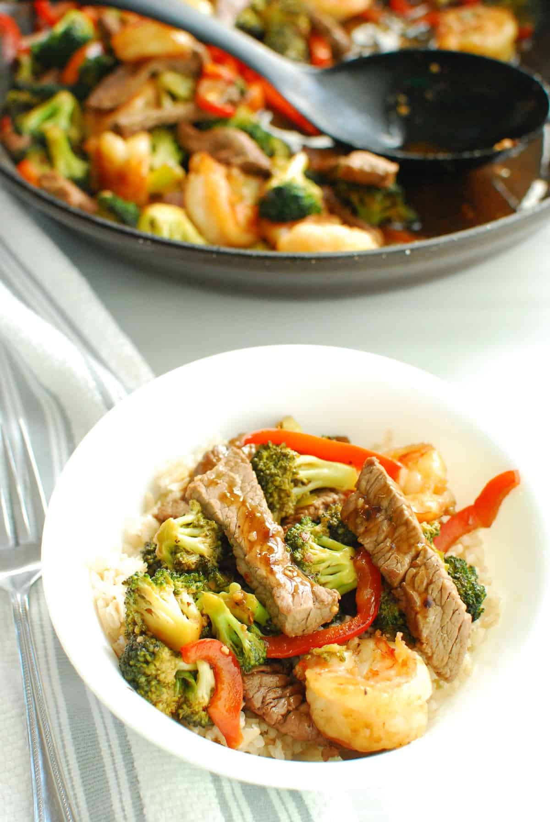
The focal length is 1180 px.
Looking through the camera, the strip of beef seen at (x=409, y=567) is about 40.5 centimeters away.
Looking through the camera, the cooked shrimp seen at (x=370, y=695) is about 37.4 centimeters away.
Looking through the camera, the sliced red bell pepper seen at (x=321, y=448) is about 46.0 centimeters away.
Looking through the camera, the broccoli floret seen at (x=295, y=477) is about 43.8 centimeters away.
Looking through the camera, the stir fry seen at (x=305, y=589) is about 39.4 centimeters away.
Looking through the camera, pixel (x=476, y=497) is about 44.7 centimeters away.
